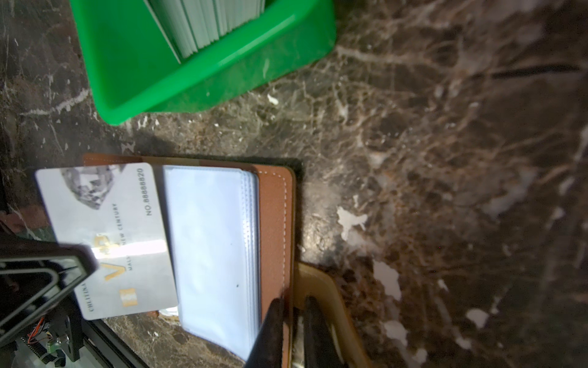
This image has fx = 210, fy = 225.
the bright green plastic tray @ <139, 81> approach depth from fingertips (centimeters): 3.8
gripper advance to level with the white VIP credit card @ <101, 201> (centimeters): 3.5
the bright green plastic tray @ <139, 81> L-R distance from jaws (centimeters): 6.4 to the left
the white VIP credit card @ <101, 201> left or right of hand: left
